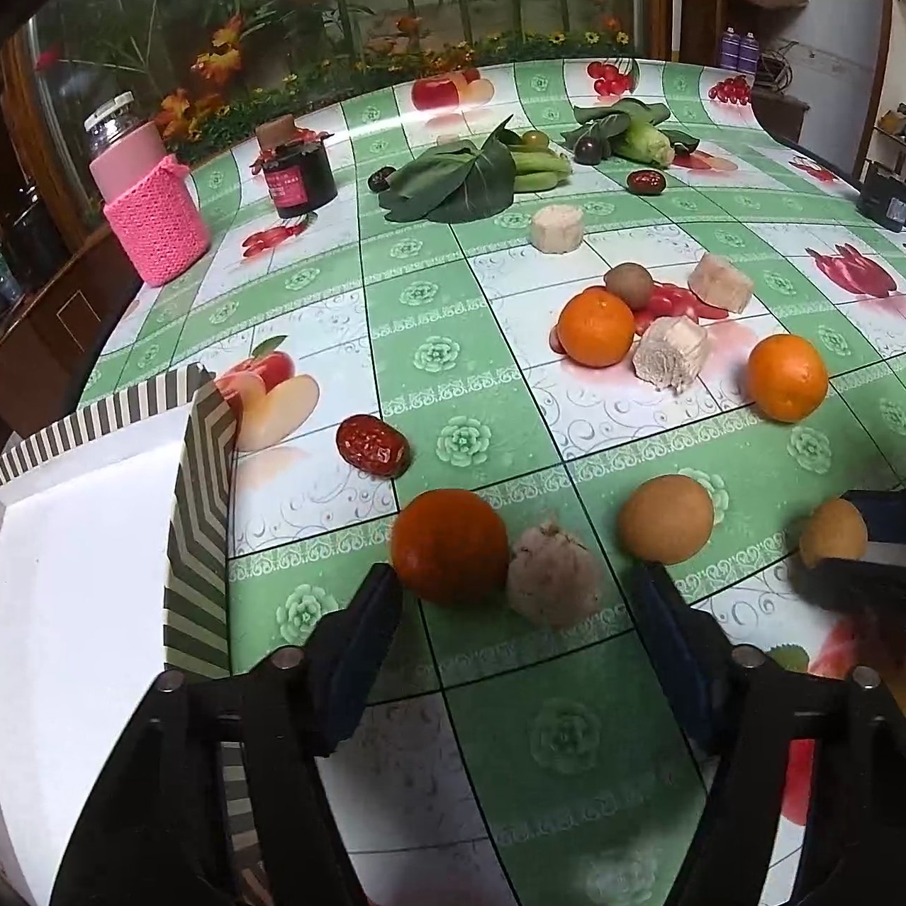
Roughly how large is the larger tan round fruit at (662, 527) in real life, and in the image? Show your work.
Actual size ≈ 2.7 cm
Opposite edges: (646, 561), (688, 475)
Size in the image = √((688 - 646)² + (561 - 475)²) = 96 px
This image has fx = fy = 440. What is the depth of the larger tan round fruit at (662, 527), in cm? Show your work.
Depth = focal length × actual size / size in the image = 440 × 2.7 / 96 = 12.4 cm
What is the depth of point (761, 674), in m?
0.066
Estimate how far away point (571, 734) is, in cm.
9.9
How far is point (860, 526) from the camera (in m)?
0.101
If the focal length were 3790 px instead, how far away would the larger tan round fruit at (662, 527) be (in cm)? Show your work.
Depth = focal length × actual size / size in the image = 3790 × 2.7 / 96 = 106.6 cm
